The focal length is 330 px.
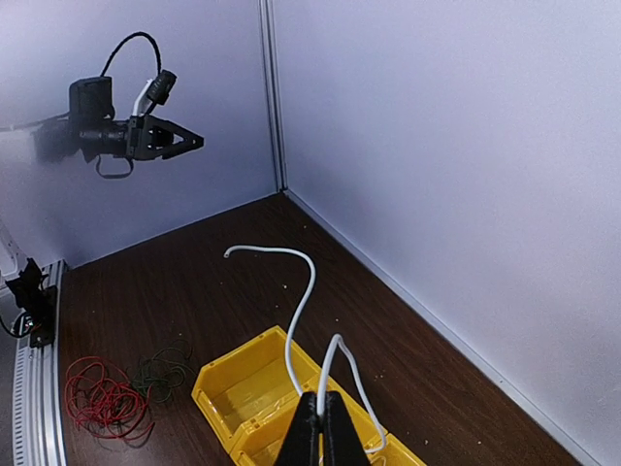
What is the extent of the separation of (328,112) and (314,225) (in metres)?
0.294

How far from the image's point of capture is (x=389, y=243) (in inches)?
26.49

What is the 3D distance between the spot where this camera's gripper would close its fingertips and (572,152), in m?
0.381

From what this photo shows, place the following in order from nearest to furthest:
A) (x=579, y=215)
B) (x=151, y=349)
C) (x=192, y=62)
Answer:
(x=579, y=215) → (x=151, y=349) → (x=192, y=62)

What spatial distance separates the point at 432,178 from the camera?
509 mm

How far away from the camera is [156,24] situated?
62.0 centimetres

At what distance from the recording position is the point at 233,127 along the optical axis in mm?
881

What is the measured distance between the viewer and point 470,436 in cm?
39.9

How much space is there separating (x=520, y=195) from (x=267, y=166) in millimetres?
775

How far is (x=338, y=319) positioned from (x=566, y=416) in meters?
0.454

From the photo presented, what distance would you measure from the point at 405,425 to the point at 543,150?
43.0 centimetres

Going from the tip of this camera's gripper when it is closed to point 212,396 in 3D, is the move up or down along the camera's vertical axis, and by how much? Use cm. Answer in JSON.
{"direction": "down", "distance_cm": 21.2}

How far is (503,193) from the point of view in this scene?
39.8 centimetres

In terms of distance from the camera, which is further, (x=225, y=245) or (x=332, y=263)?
(x=225, y=245)

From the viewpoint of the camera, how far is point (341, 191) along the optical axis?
770 mm

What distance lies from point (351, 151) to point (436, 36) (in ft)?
1.059

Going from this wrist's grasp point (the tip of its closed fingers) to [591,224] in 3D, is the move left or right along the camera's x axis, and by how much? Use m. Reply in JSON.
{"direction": "right", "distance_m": 0.323}

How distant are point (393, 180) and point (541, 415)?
1.659ft

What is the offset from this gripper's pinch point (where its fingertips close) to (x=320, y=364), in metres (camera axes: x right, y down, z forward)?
(0.008, 0.172, 0.438)

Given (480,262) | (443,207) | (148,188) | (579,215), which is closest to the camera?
(579,215)

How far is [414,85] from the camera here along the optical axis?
46.7 centimetres

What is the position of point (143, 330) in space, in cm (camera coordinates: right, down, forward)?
(-34.8, 20.1, 58.5)

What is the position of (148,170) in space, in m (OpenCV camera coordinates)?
(-0.448, -0.164, 0.802)

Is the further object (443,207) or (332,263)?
(332,263)

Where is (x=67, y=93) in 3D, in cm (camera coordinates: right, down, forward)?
(-58.8, -32.6, 58.1)

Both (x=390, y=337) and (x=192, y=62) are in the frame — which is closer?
(x=390, y=337)

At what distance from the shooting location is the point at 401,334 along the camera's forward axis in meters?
0.572
